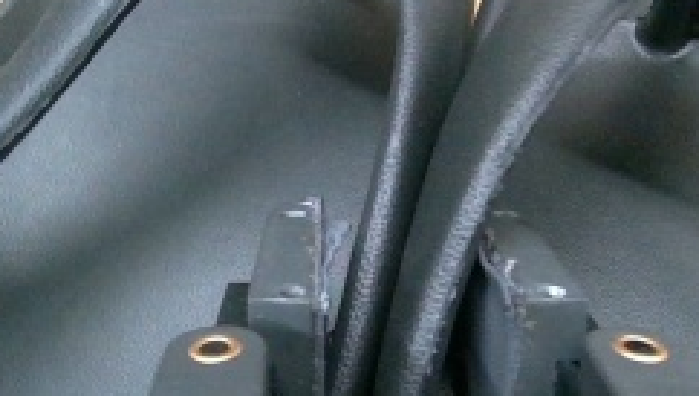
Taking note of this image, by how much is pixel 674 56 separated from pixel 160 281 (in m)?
0.130

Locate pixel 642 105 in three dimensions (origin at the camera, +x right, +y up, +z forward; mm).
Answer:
(64, 20, 139)

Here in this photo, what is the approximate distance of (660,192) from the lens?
0.408 ft

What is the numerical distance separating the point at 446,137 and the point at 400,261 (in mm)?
17

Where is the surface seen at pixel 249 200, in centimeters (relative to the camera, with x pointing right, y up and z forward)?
(-2.5, -0.1, 15.8)

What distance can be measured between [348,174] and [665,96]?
7.3 cm

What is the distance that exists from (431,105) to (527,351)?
0.036 metres

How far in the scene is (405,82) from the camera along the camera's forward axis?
3.50 inches

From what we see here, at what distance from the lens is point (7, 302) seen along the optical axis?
149 mm

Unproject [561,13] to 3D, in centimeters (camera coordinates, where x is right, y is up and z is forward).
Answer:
(2.6, 2.3, 7.8)

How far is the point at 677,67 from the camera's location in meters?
0.144

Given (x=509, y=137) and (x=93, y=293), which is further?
(x=93, y=293)

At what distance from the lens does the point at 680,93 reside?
139 mm

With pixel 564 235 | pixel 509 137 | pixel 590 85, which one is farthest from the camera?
pixel 590 85

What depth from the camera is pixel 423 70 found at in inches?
3.50

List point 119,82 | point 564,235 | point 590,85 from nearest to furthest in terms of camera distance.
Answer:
point 564,235
point 590,85
point 119,82

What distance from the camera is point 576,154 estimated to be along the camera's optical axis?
5.30 inches

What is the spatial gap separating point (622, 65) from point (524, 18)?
0.261ft

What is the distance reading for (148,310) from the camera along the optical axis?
142mm

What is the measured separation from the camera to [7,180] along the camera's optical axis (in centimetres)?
16.6

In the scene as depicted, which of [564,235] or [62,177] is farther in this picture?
[62,177]

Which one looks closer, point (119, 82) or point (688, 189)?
point (688, 189)

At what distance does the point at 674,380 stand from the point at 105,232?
136mm
